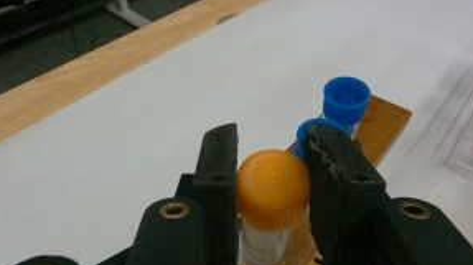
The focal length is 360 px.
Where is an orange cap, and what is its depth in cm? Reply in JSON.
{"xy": [274, 173], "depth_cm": 8.9}
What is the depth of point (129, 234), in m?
0.23
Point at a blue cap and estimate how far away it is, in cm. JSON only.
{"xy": [346, 89], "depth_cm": 13.1}
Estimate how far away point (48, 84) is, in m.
0.37
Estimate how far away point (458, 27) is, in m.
0.41
